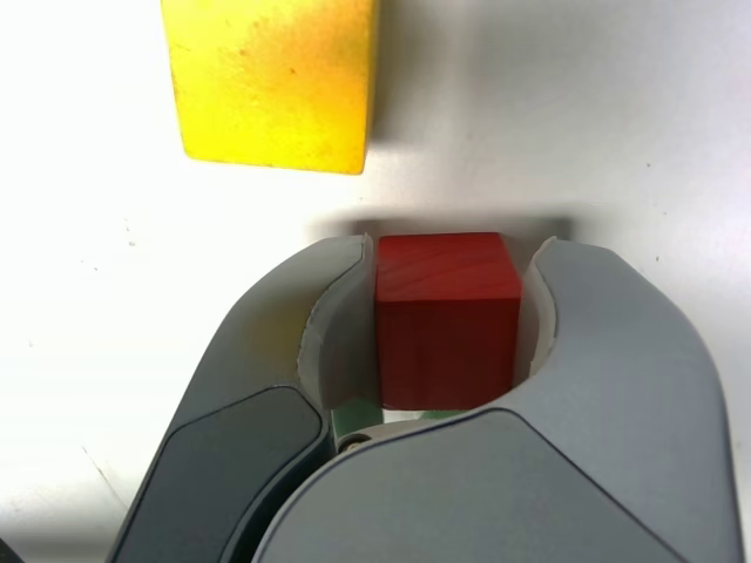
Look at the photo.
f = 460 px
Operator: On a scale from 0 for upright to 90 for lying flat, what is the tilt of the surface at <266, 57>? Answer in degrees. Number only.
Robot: 89
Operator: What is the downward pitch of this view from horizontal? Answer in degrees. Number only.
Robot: 58
